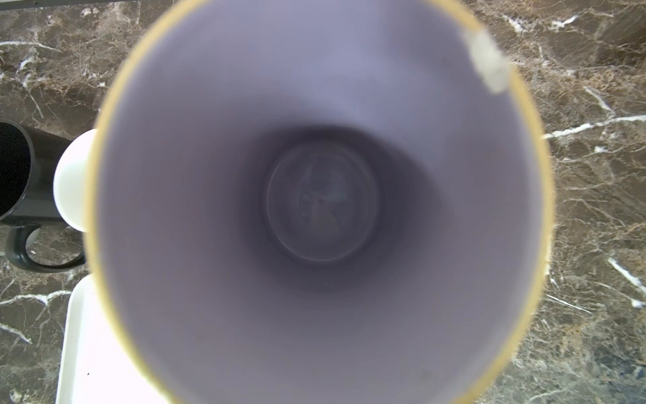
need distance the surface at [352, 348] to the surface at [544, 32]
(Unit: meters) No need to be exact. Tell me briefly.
They're about 0.37 meters apart.
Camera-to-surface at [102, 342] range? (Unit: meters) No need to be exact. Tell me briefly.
0.25 meters.
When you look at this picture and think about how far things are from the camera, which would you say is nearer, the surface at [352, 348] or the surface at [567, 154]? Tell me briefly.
The surface at [352, 348] is closer.
